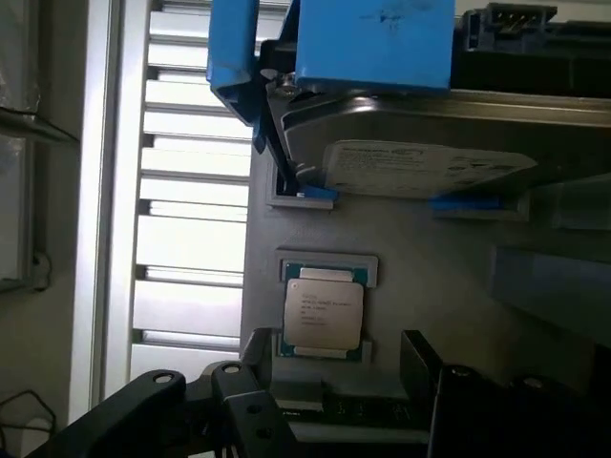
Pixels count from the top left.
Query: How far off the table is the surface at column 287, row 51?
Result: 0.153m
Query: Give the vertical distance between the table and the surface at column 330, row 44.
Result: 0.158m
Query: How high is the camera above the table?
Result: 0.220m
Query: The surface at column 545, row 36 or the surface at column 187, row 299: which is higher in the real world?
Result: The surface at column 545, row 36
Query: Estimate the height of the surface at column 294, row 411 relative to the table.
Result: 0.025m
